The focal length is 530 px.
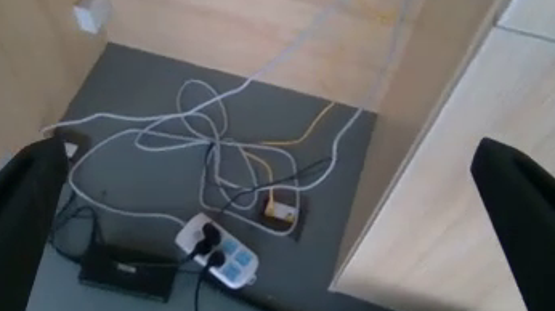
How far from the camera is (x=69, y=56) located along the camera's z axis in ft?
3.731

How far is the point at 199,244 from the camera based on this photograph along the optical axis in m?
1.043

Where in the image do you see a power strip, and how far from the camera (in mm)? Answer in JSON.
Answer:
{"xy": [220, 254], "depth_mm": 1050}

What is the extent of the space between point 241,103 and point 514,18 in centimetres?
83.1

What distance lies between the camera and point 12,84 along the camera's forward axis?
0.982 m

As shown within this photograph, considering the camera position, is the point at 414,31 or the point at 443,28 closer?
the point at 443,28

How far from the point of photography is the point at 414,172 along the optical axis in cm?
62.0

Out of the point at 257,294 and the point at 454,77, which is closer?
the point at 454,77

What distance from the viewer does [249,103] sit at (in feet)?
3.974

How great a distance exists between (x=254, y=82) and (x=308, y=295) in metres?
0.496

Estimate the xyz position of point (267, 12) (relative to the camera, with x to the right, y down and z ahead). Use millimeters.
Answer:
(-22, -285, 1074)

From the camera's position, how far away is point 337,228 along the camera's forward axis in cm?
110.8

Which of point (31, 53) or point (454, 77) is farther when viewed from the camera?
point (31, 53)

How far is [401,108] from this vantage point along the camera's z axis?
2.553ft

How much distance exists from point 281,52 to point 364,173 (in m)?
0.316

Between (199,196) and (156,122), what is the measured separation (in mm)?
203

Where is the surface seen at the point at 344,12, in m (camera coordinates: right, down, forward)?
(0.123, -0.269, 1.026)

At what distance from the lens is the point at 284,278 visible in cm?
105.6
